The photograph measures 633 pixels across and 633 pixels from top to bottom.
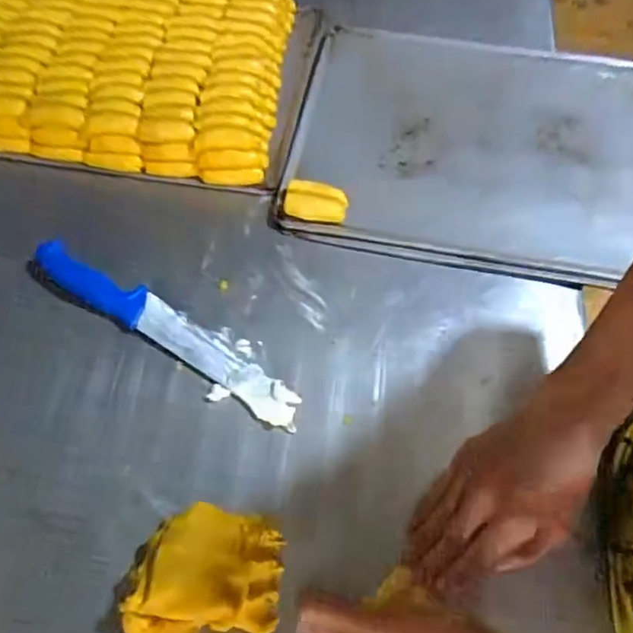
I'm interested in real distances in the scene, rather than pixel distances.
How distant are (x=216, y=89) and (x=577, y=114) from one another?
0.43 m

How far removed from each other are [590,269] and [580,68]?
11.46 inches

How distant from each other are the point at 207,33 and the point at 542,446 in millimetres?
594

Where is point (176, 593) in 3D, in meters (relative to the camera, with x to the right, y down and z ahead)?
(-0.103, 0.203, 0.417)

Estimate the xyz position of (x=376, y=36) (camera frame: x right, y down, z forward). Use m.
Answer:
(0.077, -0.362, 0.764)

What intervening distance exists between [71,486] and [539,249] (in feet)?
1.66

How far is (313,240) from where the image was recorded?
62.3 centimetres

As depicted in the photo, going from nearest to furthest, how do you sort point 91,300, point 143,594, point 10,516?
point 143,594
point 10,516
point 91,300

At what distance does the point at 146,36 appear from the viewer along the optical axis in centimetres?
70.0

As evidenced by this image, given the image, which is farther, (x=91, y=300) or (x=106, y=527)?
(x=91, y=300)

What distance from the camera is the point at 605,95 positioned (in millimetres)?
708

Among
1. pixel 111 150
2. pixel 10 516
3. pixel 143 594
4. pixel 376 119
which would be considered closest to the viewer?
pixel 143 594

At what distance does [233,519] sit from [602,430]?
292mm

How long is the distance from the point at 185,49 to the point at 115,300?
1.073ft

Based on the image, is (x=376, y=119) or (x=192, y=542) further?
(x=376, y=119)

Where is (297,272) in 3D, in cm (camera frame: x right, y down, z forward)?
(-2.0, -4.6, 60.6)

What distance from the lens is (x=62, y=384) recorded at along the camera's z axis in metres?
0.52

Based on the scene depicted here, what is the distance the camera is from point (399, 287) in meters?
0.60

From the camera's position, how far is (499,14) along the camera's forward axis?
1.23m

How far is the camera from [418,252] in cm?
61.6

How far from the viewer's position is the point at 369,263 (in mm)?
614

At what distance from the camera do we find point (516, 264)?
606 mm
